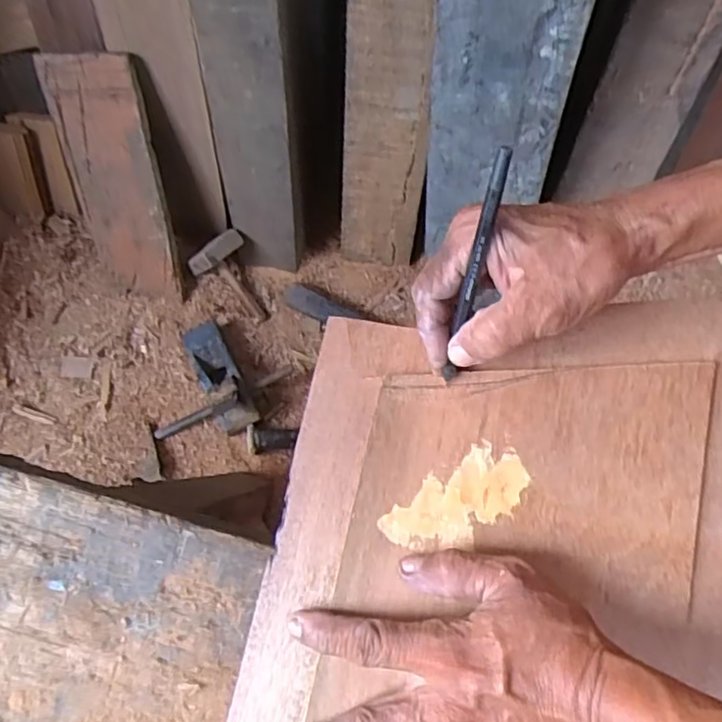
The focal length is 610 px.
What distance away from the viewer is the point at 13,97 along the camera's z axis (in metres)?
1.004

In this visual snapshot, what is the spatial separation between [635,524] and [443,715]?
15.1 centimetres

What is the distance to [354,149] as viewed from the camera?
839 mm

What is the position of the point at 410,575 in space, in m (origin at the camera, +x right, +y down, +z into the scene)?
(0.027, 0.118, 0.334)

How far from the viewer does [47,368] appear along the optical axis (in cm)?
96.9

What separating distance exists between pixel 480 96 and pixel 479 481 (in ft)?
1.575

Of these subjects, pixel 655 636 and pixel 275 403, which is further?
pixel 275 403

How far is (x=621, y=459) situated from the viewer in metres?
0.360

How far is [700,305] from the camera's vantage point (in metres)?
0.384

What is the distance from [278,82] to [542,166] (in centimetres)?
32.9

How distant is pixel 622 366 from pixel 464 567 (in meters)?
0.156

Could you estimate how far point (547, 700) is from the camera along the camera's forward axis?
0.962ft

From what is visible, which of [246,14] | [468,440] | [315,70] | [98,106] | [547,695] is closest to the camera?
[547,695]

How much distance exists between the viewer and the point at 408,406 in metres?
0.370

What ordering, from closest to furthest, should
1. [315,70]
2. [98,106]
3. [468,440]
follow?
[468,440] < [98,106] < [315,70]

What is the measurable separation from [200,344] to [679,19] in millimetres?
767

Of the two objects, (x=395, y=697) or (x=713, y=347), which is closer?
(x=395, y=697)

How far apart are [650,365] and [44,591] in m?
0.395

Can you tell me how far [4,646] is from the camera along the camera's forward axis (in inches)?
14.43

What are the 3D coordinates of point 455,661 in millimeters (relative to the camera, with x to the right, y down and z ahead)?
(48, 152, 307)

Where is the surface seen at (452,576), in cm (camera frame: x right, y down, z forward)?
(4.9, 11.5, 32.6)

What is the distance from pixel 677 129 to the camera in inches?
30.11

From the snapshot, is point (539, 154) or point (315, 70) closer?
point (539, 154)
